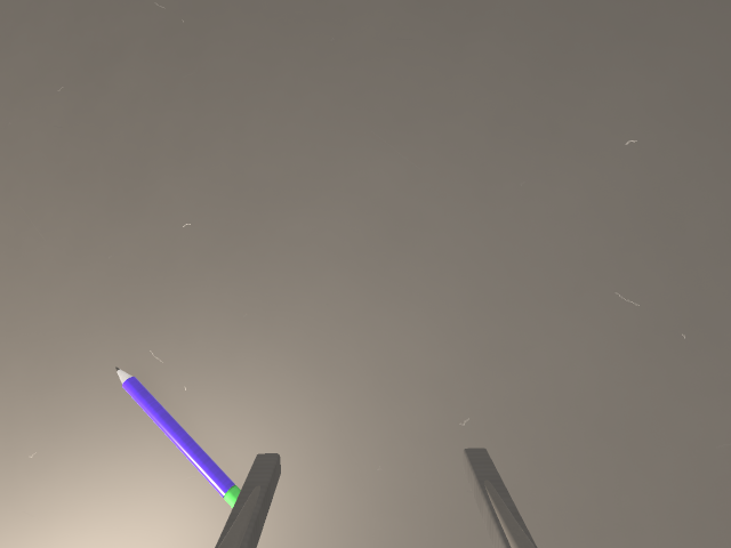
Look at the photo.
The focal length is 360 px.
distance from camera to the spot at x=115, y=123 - 29.6 cm.
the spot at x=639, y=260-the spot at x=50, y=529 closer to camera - The spot at x=639, y=260.
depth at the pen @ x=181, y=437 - 22.6 cm.
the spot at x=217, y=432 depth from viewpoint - 23.1 cm.
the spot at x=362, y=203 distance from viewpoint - 24.1 cm.
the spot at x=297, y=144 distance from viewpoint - 25.9 cm.
